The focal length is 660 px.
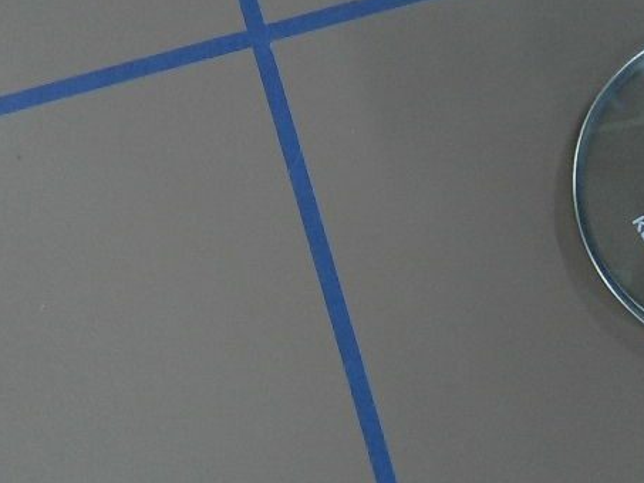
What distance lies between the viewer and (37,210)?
33.5 centimetres

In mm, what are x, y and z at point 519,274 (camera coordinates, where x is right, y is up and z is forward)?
(103, -17, 357)

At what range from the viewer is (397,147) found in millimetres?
354

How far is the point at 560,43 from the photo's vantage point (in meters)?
0.365

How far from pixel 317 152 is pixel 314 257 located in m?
0.056

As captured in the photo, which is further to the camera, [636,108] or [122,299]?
[636,108]

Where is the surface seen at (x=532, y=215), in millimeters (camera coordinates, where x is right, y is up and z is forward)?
(111, 14, 360)

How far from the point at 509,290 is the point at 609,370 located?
0.066m

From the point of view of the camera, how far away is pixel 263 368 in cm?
34.3

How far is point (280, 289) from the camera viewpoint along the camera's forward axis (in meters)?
0.345

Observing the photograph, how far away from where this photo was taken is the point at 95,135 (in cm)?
34.0

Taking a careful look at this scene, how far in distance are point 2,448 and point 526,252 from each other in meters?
0.290

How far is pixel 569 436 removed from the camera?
35.6 centimetres

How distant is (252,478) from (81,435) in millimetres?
90

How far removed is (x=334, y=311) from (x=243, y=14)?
16.6 cm

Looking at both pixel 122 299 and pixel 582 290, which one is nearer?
pixel 122 299

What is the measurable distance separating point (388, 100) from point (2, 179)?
20.9cm

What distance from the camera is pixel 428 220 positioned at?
35.4 centimetres

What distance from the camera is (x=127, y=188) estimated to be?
340 millimetres

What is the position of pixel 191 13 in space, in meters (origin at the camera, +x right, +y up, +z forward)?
(-0.070, 0.123, 0.347)
